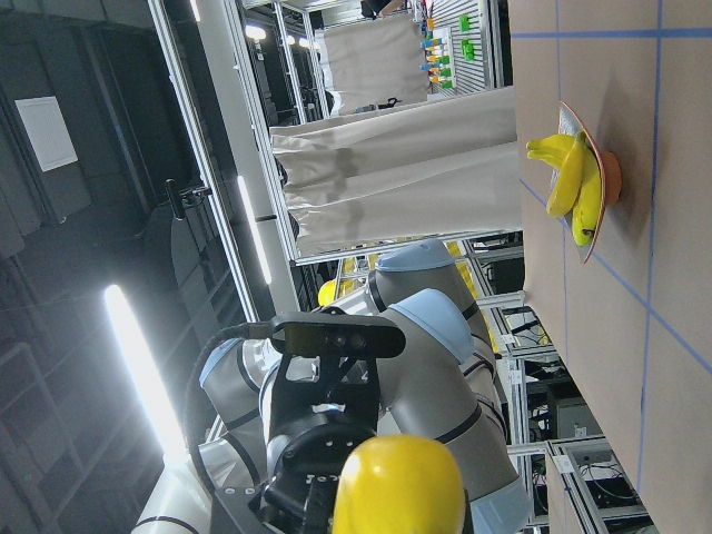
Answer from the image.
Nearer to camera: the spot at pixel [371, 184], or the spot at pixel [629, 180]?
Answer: spot at pixel [629, 180]
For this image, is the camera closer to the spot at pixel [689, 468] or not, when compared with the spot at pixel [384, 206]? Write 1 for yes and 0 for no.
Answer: 1
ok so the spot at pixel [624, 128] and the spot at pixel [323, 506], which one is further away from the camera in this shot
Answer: spot at pixel [624, 128]
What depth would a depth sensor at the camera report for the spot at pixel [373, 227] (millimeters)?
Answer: 2130
